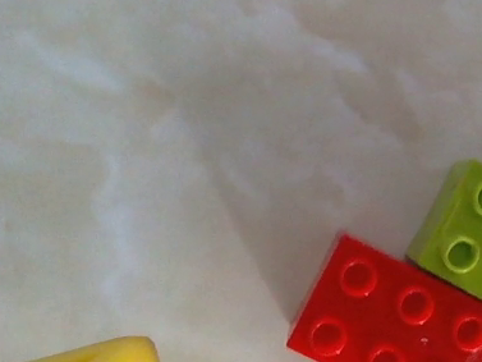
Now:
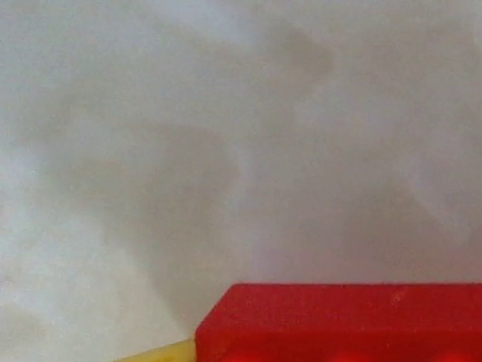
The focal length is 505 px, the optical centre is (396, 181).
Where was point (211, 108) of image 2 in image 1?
[93, 129]
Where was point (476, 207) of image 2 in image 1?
[274, 187]
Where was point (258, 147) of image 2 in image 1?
[125, 154]
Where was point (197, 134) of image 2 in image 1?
[82, 147]
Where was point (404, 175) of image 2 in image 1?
[225, 168]
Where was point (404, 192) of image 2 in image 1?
[225, 179]
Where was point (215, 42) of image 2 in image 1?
[97, 87]
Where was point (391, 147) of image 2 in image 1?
[215, 150]
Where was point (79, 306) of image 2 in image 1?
out of view
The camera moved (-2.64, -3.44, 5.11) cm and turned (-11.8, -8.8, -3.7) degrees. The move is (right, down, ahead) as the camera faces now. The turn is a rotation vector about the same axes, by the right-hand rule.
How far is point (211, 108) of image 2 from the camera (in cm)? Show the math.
Match in image 1: (93, 129)
Lens distortion: small
With the camera's turn undone = (93, 129) rotated by (11.8, 8.8, 3.7) degrees = (187, 11)
Shift in y = 11 − 108 = -97 px
Pixels from centre = 11 − 181 = -170 px
Depth = (focal length × move down − pixels from centre × move ahead) / shift = (505 × (-3.44) − (-170) × 5.11) / (-97) = (-1737.2 − (-868.7)) / (-97) = -868.5 / (-97) = 9.0 cm
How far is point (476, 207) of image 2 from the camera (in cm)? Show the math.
Match in image 1: (274, 187)
Lens distortion: small
With the camera's turn undone = (274, 187) rotated by (11.8, 8.8, 3.7) degrees = (356, 77)
Shift in y = 77 − 207 = -130 px
Pixels from centre = 77 − 181 = -104 px
Depth = (focal length × move down − pixels from centre × move ahead) / shift = (505 × (-3.44) − (-104) × 5.11) / (-130) = (-1737.2 − (-531.44)) / (-130) = -1205.76 / (-130) = 9.3 cm
